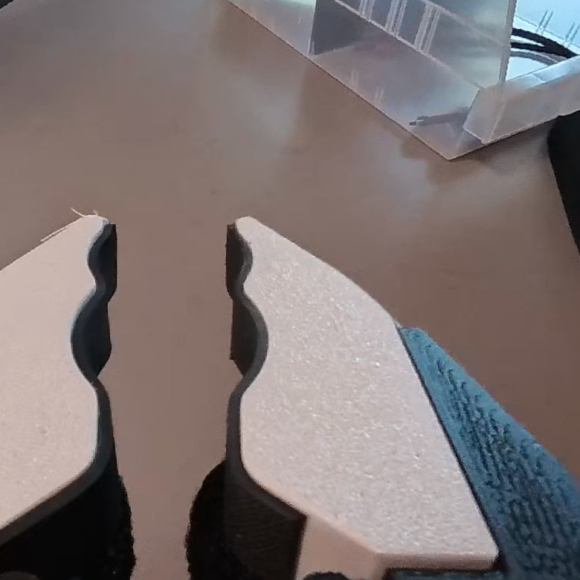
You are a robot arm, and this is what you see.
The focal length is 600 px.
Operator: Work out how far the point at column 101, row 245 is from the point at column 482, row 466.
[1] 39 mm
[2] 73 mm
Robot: [2]
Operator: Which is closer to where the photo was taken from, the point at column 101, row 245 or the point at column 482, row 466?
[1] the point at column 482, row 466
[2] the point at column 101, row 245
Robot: [1]
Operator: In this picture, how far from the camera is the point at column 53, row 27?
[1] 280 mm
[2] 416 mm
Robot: [2]
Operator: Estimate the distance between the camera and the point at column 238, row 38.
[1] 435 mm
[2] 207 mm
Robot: [1]
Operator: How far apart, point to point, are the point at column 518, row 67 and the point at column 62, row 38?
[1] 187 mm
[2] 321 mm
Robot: [2]
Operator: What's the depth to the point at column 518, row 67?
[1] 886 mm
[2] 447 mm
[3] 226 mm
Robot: [2]
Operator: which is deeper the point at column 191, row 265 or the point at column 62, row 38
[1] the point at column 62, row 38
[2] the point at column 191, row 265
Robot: [1]
